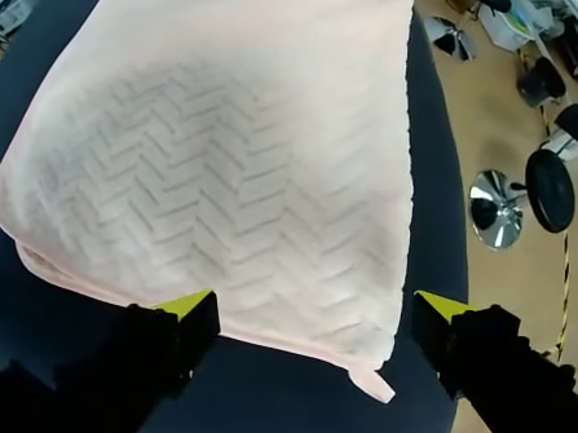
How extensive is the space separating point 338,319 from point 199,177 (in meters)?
0.12

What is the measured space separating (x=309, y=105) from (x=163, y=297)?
162 millimetres

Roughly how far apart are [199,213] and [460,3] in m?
2.09

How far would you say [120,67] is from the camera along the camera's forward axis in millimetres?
190

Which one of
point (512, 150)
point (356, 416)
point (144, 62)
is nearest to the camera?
point (356, 416)

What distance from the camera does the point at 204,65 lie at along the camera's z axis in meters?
0.19

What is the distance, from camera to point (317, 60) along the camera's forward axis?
190 millimetres

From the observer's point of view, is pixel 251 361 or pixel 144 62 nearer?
pixel 251 361

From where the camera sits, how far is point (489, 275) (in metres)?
0.94

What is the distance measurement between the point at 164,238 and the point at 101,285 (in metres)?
0.06

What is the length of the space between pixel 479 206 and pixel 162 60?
1249 mm

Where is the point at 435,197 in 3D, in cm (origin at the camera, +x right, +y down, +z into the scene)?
(10.8, -1.4, 18.1)

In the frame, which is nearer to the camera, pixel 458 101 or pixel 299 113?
pixel 299 113

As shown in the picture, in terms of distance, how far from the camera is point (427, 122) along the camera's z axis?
0.631ft

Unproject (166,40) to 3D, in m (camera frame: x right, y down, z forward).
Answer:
(-0.119, -0.159, 0.195)

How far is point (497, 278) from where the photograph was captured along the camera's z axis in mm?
939

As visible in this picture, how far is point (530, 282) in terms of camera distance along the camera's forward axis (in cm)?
93.0

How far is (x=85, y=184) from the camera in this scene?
17.2 centimetres

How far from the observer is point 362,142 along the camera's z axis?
17.6cm

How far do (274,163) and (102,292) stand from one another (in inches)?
5.92

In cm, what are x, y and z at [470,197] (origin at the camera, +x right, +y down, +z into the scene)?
(79.6, -7.8, 101.1)

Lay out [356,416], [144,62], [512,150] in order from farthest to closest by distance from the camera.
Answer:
[512,150] > [144,62] > [356,416]
